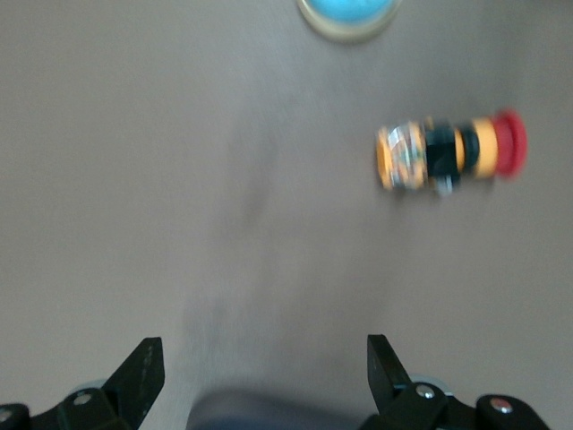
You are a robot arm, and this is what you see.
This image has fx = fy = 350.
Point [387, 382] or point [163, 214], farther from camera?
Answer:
point [163, 214]
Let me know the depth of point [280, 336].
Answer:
244 millimetres
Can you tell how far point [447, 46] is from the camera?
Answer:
215 millimetres
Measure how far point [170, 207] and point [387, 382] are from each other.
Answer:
175 millimetres
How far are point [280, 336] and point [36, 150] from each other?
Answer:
210 millimetres
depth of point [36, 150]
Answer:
233 millimetres
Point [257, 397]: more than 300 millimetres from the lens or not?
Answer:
no
